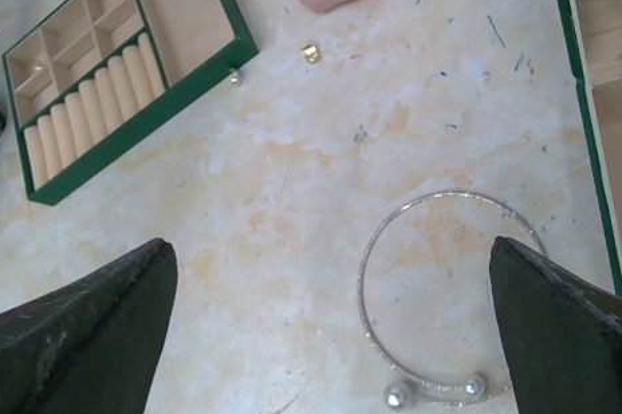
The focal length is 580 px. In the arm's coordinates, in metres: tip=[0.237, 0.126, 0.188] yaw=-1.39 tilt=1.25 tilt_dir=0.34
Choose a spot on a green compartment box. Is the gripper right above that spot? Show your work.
Green compartment box: at (144, 38)
Spot straight below the gripper: (485, 313)
Error right in the picture ≈ -0.234 m
Error up in the picture ≈ 0.211 m
Picture right, in the arm's axes = (cos(yaw), sin(yaw)) = (cos(-1.39), sin(-1.39)) = (0.180, -0.984)
Picture up, in the arm's axes = (-sin(yaw), cos(yaw)) = (0.984, 0.180)
Move = error right × picture right + error up × picture up = -0.234 × (0.180, -0.984) + 0.211 × (0.984, 0.180) = (0.166, 0.268) m
Target = tip + move = (0.237, 0.126) + (0.166, 0.268) = (0.403, 0.394) m
Distance to move = √(0.166² + 0.268²) = 0.315 m
Lined up (within 0.02 m)? 0.315 ≥ 0.02, so no
